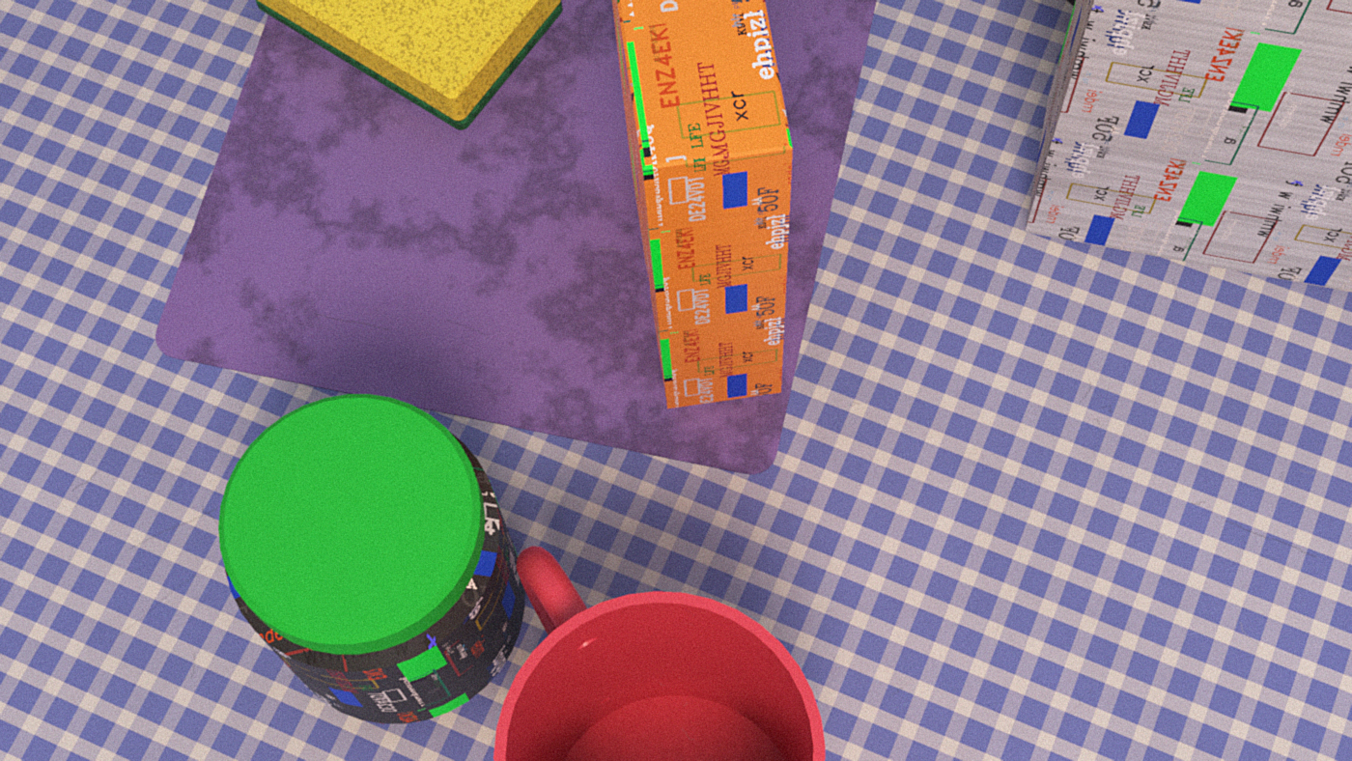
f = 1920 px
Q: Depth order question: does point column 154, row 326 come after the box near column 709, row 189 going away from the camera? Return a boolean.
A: true
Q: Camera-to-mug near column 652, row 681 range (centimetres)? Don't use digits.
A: fifty-eight centimetres
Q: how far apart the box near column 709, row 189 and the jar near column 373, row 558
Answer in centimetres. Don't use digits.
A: fourteen centimetres
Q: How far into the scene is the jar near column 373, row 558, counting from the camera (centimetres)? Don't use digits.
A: fifty-three centimetres
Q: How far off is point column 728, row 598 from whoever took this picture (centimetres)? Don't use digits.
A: sixty-two centimetres
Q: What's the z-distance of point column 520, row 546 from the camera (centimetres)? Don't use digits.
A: sixty-three centimetres
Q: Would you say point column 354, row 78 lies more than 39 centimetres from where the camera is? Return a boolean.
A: true
